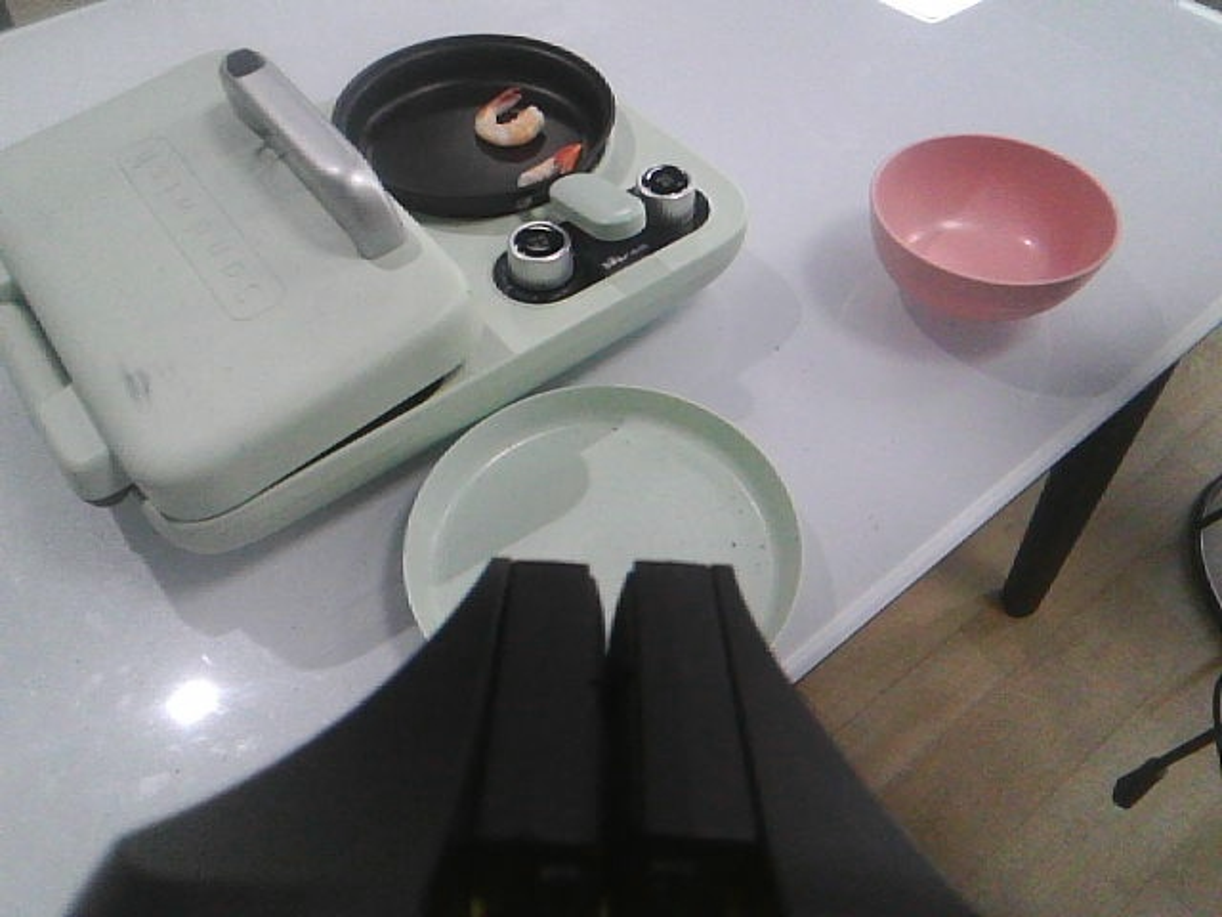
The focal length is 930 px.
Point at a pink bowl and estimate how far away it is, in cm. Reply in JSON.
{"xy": [990, 228], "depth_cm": 57.7}
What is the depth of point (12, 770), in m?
0.40
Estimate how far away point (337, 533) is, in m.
0.47
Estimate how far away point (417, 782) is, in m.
0.07
